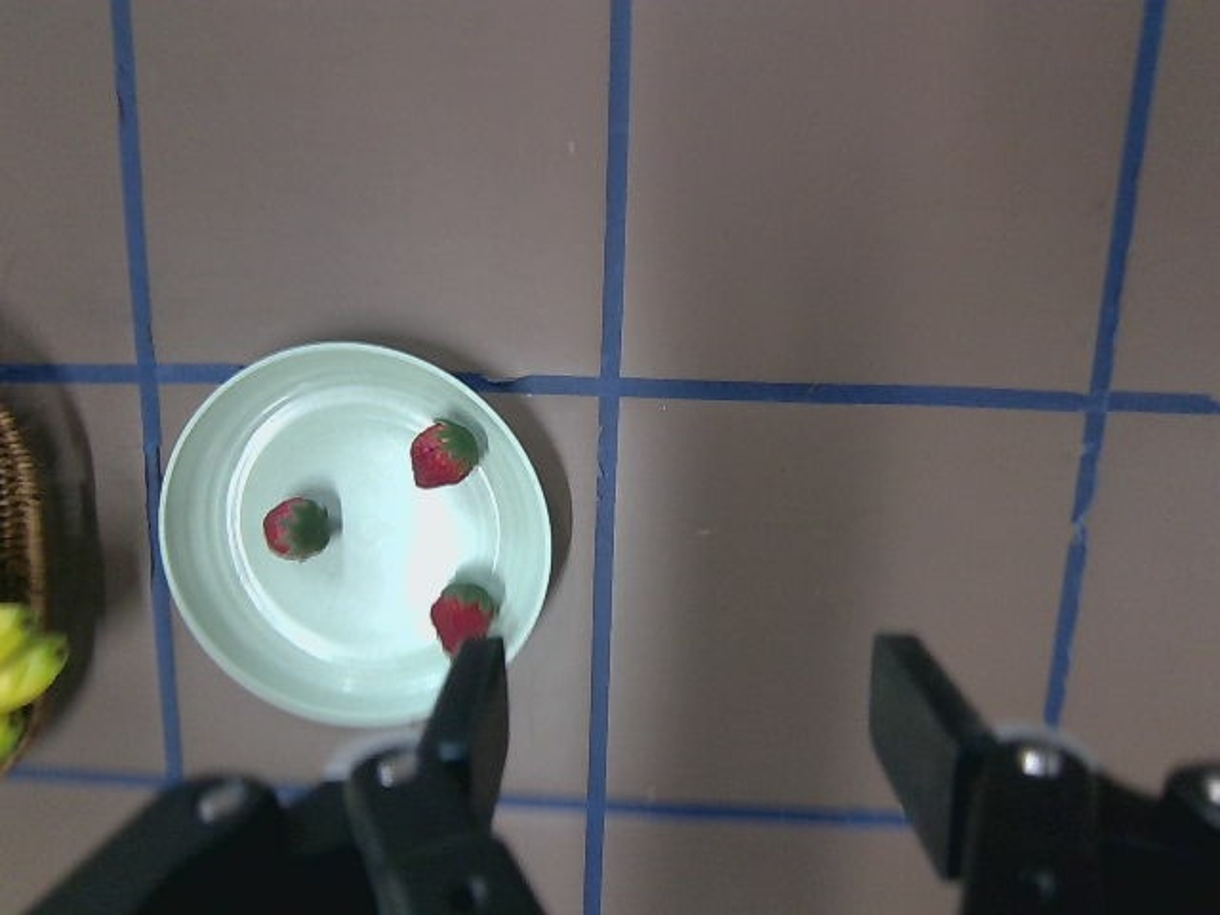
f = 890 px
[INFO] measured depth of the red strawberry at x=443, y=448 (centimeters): 42.6
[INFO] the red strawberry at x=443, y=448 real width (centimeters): 3.2
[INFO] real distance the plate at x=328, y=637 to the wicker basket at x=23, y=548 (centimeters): 15.8
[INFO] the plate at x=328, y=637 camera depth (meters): 0.473
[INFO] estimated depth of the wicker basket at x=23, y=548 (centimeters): 45.1
